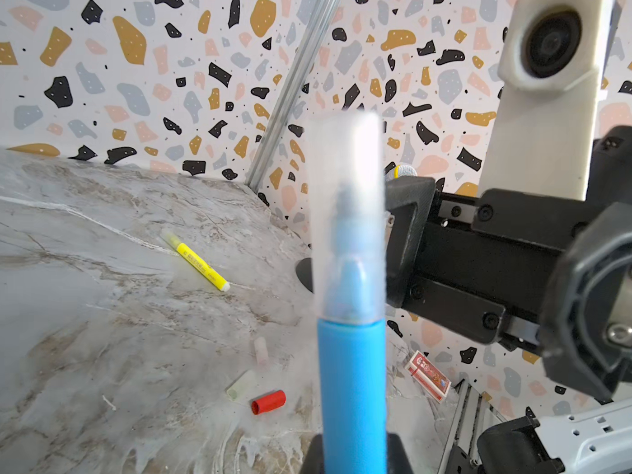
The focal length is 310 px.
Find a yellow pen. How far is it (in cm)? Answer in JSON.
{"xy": [172, 238], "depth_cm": 47.8}
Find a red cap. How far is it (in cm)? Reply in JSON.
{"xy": [265, 404], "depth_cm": 35.2}
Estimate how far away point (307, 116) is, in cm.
74.4
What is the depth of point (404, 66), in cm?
63.1
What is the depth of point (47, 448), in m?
0.230
